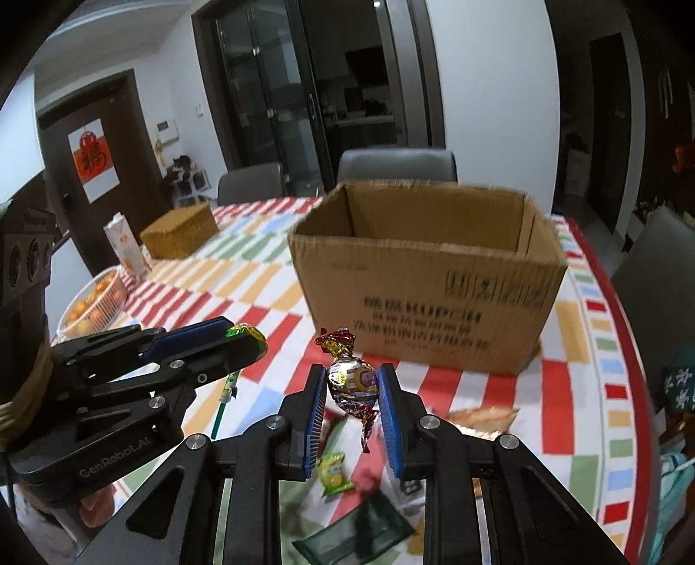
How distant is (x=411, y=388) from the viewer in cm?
26.2

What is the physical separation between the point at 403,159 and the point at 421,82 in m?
0.801

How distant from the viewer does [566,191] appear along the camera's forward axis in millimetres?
2305

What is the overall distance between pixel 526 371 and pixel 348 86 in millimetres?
3968

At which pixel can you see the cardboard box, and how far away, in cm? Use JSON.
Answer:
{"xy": [428, 278], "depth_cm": 19.7}

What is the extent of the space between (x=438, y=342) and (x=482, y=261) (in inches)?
3.91

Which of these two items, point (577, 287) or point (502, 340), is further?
point (577, 287)

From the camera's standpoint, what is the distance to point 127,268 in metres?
0.556

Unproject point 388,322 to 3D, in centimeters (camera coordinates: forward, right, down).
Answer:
(24.8, 3.5, 2.1)

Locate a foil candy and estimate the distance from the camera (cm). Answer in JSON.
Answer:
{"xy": [352, 383], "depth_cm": 11.2}

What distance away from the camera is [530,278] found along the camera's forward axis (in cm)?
16.1

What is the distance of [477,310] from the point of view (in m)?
0.199

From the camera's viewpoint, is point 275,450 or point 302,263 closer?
point 275,450

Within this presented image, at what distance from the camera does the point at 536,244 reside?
0.220m

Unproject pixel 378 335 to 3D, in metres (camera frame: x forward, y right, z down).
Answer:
(0.268, 0.027, 0.036)

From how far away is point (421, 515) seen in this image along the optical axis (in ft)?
0.539

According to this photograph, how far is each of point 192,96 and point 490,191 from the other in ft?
7.463

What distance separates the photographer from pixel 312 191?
178.8cm
